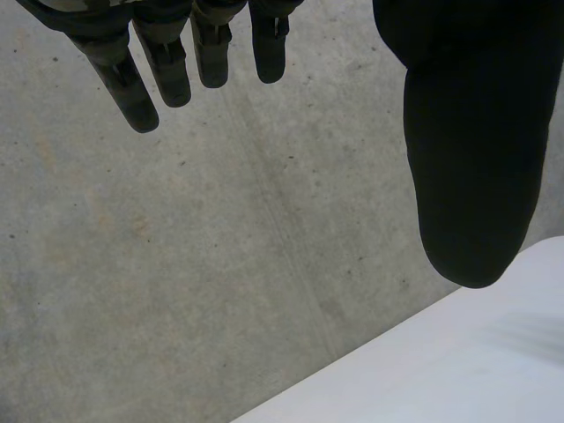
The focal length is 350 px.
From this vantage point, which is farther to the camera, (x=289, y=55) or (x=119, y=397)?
(x=289, y=55)

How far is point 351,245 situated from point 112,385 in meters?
0.53

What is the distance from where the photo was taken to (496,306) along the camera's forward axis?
68.6 centimetres

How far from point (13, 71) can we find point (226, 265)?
0.51 m

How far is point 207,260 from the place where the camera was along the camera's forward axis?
663mm

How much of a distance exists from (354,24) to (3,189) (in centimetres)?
78.1

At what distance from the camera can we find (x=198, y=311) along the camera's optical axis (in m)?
0.65

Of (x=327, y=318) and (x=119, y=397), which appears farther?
(x=327, y=318)

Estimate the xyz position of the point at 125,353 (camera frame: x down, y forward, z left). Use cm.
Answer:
(24.9, 61.3, 28.1)

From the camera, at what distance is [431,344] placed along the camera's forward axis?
2.084 feet

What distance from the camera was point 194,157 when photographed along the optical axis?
2.205 feet

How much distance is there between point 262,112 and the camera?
0.71 metres

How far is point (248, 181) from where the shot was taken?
0.70 metres

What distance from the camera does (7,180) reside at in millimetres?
586

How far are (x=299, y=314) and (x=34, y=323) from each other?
18.51 inches

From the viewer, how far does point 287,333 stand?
2.274 ft

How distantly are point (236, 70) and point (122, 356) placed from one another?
1.930 ft

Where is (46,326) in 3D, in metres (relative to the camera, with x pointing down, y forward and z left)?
(0.192, 0.585, 0.404)

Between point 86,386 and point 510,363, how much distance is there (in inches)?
27.25

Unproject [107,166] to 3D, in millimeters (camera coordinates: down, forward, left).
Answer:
(-88, 629, 320)
